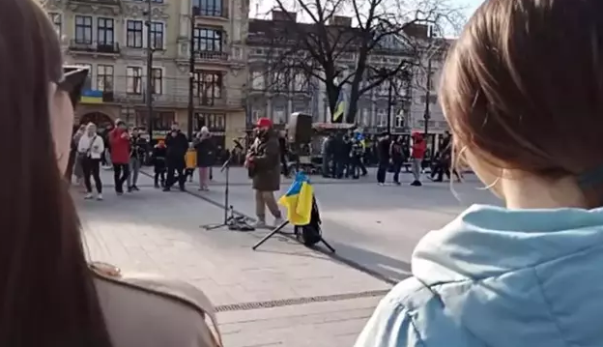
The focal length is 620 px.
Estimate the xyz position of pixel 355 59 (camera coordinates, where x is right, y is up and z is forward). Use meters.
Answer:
(3.80, 8.07, 44.07)

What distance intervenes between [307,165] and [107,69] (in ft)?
94.4

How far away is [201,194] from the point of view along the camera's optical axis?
1419cm

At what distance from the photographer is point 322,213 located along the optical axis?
37.5 feet

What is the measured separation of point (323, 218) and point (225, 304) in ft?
17.8

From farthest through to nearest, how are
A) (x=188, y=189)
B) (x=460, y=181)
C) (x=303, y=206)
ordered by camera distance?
(x=188, y=189), (x=303, y=206), (x=460, y=181)

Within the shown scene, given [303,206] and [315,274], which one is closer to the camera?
[315,274]

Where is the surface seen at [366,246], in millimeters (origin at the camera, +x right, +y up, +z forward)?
(856, -964, 8174)

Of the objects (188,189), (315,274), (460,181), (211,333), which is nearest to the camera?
(211,333)

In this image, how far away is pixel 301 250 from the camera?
7.72 metres

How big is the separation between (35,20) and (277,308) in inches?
178

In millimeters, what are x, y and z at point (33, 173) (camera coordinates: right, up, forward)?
(-364, 0, 844)

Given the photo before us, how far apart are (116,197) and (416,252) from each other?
1288cm

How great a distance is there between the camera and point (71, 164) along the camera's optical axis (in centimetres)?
108

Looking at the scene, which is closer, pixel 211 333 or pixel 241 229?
pixel 211 333

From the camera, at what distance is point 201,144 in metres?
14.9

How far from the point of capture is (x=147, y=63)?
4501 cm

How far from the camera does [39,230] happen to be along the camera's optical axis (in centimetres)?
84

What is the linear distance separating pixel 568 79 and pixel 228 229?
27.7ft

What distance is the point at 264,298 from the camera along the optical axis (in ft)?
18.1

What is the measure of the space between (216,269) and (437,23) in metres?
24.9

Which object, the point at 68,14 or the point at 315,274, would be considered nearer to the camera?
the point at 315,274

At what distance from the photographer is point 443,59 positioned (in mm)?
1190
